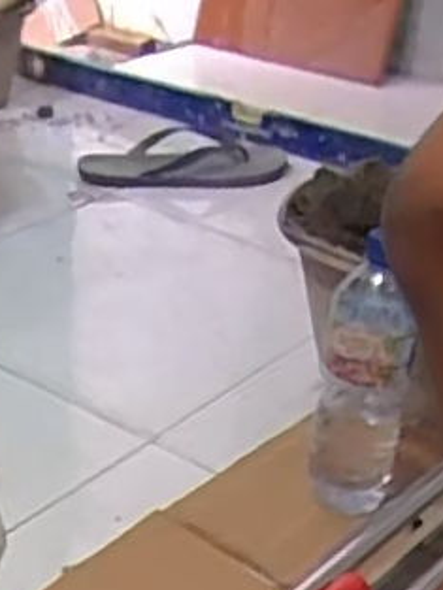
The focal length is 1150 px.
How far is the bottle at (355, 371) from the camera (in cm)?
87.2
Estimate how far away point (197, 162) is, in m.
1.523
